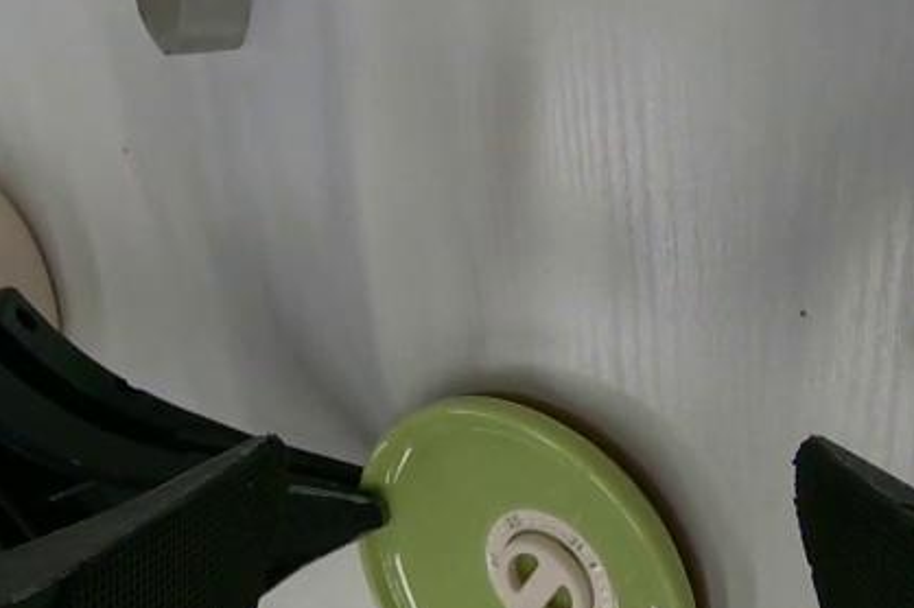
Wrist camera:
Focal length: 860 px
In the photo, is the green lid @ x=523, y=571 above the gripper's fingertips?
No.
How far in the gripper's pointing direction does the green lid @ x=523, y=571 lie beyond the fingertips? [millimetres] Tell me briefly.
26 mm forward.
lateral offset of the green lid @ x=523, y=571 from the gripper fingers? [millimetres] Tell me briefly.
Approximately 5 mm left.
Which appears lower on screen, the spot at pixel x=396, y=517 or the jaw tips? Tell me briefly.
In the picture, the spot at pixel x=396, y=517 appears lower than the jaw tips.
